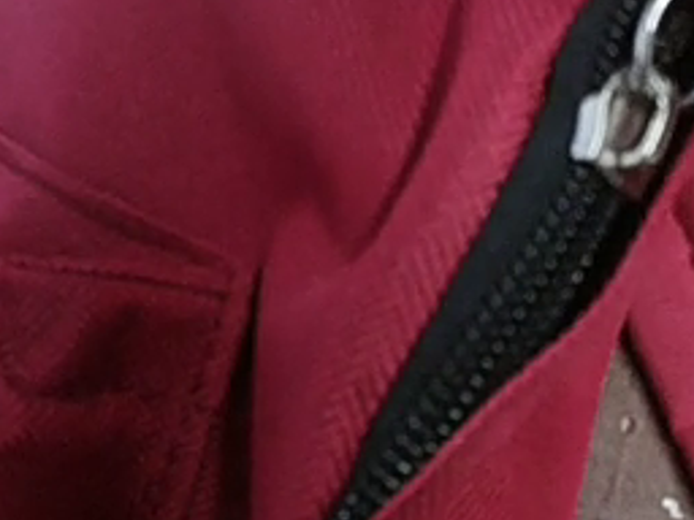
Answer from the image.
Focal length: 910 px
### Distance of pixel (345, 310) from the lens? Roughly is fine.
82 mm

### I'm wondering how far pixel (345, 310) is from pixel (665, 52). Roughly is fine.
36 mm

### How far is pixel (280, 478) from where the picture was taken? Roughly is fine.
78 mm

